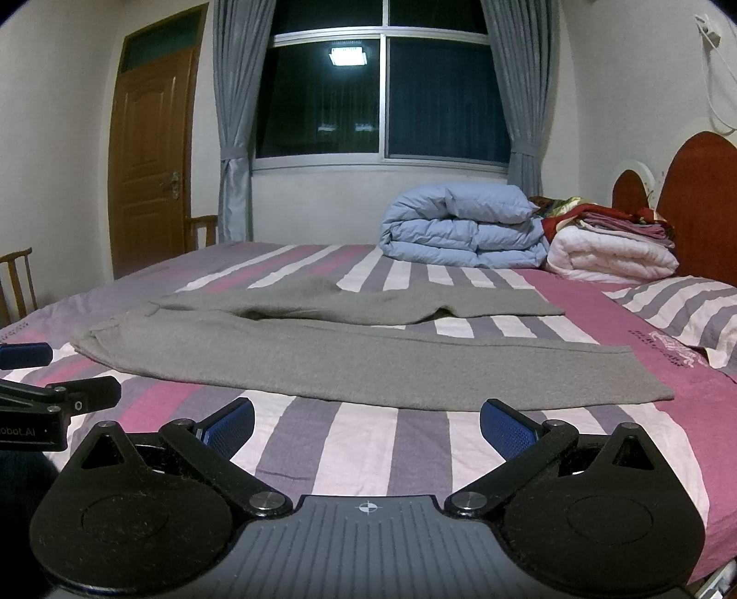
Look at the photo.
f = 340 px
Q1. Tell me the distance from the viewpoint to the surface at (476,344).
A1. roughly 18.4 in

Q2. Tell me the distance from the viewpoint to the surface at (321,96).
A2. roughly 70.9 in

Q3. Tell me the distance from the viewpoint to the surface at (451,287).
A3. roughly 28.4 in

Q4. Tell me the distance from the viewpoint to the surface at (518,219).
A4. roughly 38.9 in

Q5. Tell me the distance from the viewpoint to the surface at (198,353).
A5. roughly 16.1 in

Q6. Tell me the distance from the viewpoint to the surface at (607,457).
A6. roughly 2.4 in

